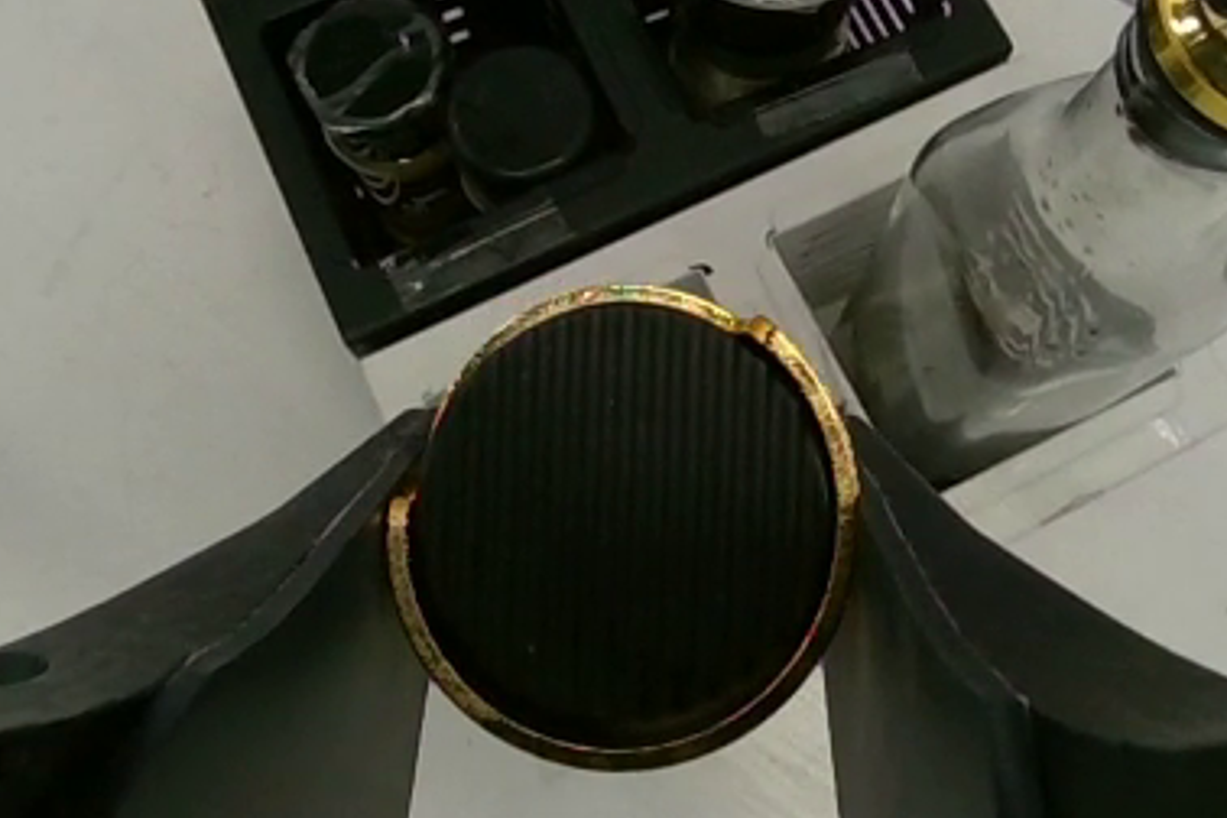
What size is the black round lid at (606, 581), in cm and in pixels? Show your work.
Real size ≈ 4.4 cm
Endpoints: (534, 751), (722, 313)
Size in pixels = √((722 - 534)² + (751 - 313)²) = 477 px
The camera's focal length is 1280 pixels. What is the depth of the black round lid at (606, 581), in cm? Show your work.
Depth = focal length · real size / size in pixels = 1280 · 4.4 / 477 = 11.8 cm
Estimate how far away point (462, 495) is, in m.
0.12
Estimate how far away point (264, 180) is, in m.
0.46
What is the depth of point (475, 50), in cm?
37.9
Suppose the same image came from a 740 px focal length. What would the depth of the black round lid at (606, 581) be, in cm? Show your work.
Depth = focal length · real size / size in pixels = 740 · 4.4 / 477 = 6.8 cm
